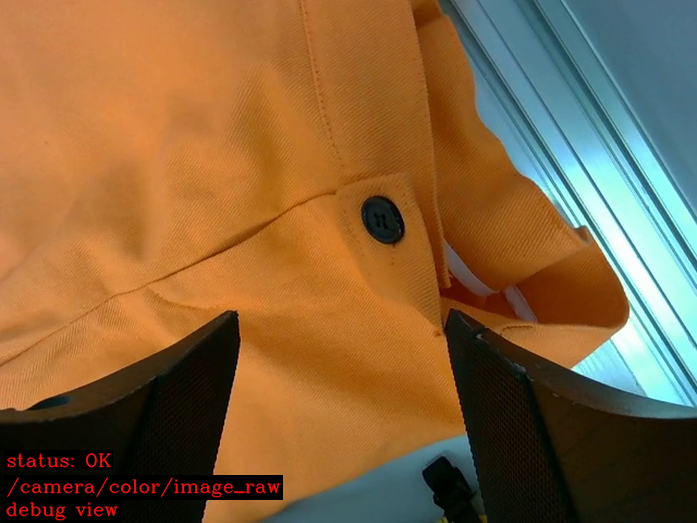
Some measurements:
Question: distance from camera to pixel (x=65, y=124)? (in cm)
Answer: About 24.2 cm from the camera.

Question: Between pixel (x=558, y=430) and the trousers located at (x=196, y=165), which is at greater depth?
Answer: The trousers located at (x=196, y=165) is more distant.

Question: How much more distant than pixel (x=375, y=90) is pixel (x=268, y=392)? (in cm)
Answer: Pixel (x=268, y=392) is 7.4 cm farther back.

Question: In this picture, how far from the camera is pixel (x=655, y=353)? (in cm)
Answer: Its depth is about 20.8 cm.

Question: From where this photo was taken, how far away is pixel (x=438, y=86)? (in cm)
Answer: The camera is 18.5 cm from pixel (x=438, y=86).

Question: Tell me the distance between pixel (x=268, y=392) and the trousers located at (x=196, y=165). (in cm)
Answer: About 12.8 cm apart.

